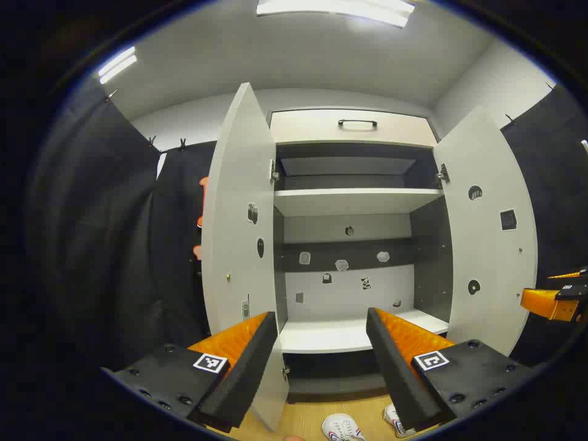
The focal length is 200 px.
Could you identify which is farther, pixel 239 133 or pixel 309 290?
pixel 309 290

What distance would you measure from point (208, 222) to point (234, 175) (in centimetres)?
9.4

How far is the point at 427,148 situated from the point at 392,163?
15.3 cm

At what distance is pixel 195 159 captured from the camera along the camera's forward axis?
37.51 inches

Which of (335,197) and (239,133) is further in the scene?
(335,197)

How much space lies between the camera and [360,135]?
1.696 feet

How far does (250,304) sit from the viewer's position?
0.297 m

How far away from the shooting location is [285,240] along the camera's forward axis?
695 mm

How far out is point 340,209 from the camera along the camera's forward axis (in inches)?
24.81

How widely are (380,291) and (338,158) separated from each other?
1.880ft

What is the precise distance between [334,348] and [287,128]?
713 mm

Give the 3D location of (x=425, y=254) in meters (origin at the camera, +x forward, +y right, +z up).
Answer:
(0.545, 0.442, -0.132)

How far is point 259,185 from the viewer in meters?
0.396

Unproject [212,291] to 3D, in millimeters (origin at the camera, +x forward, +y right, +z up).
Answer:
(196, -95, -90)

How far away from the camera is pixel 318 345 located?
41.2 cm

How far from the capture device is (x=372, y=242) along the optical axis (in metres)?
0.662

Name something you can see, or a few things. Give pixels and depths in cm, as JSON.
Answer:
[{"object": "shoe cabinet", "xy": [351, 202], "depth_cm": 56.5}, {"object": "dark handle", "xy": [357, 122], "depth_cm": 52.9}]
